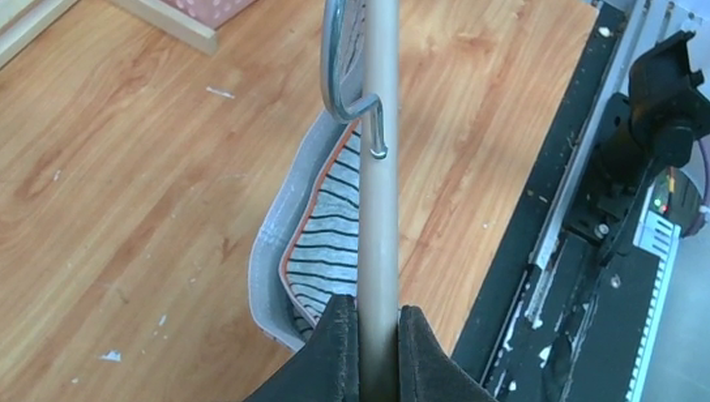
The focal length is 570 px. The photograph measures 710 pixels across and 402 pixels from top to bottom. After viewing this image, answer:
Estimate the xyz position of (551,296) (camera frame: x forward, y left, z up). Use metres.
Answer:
(0.495, -0.178, -0.087)

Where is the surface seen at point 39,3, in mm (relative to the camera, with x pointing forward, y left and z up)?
(524, 277, 173)

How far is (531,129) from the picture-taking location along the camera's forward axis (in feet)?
1.925

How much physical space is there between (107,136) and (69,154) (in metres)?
0.033

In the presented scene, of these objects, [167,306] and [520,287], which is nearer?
[167,306]

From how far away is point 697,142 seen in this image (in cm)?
62.3

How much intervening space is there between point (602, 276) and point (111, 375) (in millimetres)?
421

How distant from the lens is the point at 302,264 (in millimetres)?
193

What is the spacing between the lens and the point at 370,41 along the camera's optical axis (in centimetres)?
16.0

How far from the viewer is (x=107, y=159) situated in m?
0.485

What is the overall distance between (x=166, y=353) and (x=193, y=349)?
0.019 meters

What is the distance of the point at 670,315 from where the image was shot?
0.507 m

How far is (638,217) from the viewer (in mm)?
546

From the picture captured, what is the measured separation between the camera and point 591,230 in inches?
20.90

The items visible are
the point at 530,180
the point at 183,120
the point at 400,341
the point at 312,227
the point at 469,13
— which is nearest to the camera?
the point at 400,341

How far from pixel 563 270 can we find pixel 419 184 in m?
0.156

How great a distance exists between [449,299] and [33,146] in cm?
36.7

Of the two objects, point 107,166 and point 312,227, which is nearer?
point 312,227

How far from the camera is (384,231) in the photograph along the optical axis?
0.137 metres

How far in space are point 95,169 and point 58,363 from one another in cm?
16.1

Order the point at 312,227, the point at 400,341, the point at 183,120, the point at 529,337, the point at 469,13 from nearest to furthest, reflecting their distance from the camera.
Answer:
the point at 400,341
the point at 312,227
the point at 529,337
the point at 183,120
the point at 469,13

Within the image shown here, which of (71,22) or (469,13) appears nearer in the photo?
(71,22)

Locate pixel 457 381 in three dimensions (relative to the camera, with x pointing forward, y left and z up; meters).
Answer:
(0.088, -0.017, -0.029)
